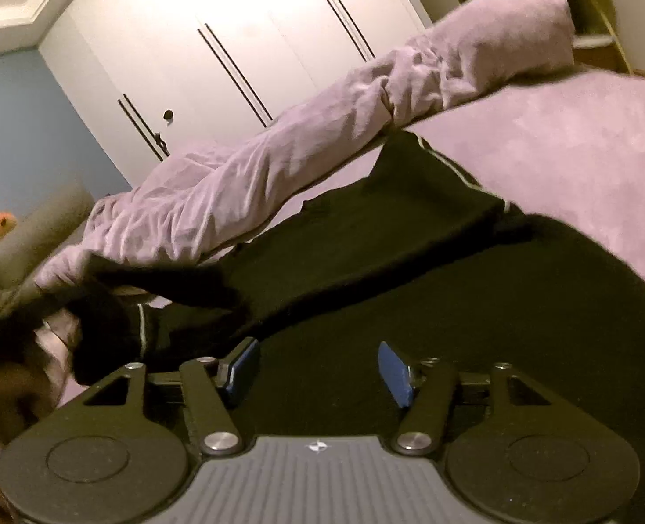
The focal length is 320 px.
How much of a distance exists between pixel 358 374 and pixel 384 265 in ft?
0.324

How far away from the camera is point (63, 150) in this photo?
1714 millimetres

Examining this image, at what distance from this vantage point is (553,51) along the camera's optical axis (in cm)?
38.4

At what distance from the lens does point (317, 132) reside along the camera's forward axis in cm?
58.8

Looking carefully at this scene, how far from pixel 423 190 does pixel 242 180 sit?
402mm

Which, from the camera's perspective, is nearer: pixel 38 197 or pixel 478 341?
pixel 478 341

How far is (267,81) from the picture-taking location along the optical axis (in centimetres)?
191.3

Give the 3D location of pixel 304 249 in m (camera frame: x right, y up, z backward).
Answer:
(-0.024, 0.016, -0.421)

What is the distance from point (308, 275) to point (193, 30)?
2215 mm

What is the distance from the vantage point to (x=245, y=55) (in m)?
1.806

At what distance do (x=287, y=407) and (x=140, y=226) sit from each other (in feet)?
2.064

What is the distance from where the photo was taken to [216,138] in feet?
6.989

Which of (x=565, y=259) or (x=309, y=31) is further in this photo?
(x=309, y=31)

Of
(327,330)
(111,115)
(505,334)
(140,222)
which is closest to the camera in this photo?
(505,334)

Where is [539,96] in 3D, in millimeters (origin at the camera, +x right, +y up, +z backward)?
(356, 272, -399)

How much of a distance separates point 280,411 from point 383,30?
2.209 meters

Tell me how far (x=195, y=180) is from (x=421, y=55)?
730 millimetres

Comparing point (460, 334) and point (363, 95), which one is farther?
point (363, 95)

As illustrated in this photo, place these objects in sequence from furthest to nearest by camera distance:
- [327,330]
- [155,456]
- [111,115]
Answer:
[111,115]
[327,330]
[155,456]

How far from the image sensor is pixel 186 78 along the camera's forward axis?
187.1 centimetres

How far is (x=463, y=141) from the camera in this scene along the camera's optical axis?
423 mm

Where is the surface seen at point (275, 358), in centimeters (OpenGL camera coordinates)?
(-4.1, -8.5, -27.7)

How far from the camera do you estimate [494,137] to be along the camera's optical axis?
38.5cm
